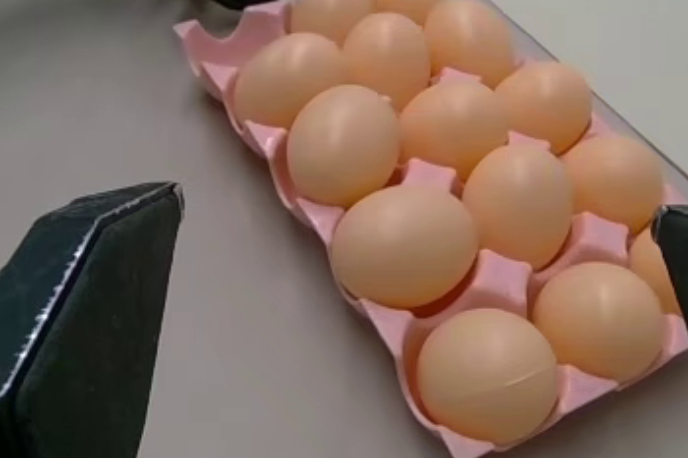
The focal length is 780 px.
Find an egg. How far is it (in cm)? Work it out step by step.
Pixel: (488, 386)
Edge pixels: (420, 357), (557, 391)
Span in pixels = √((557 - 420)² + (391 - 357)²) = 141 px
Actual span ≈ 4.0 cm
Distance from the camera = focal length · actual span / span in pixels = 780 · 4.0 / 141 = 22.1 cm
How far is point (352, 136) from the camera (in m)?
0.267
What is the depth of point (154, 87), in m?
0.357
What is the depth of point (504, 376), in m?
0.213
